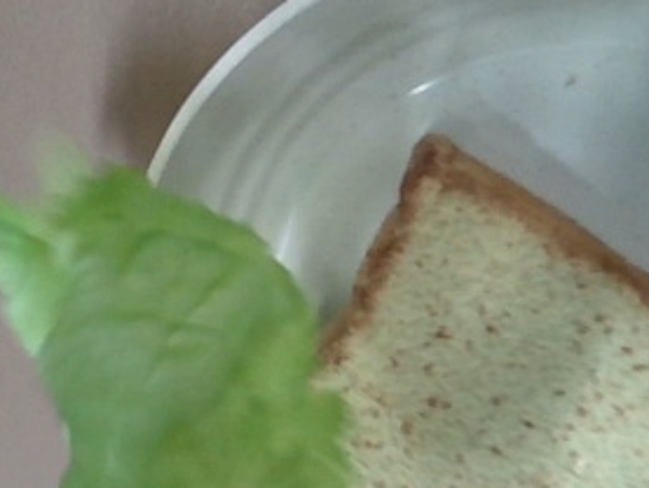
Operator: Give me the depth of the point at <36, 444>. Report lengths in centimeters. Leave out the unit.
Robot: 29
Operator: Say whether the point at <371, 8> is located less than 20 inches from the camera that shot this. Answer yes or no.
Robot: yes
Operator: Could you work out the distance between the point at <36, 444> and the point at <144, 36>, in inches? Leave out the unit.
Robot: 6
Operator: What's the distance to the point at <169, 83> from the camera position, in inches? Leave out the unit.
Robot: 9
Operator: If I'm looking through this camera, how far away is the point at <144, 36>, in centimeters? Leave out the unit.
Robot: 21
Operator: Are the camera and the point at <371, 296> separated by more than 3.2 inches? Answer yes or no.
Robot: yes
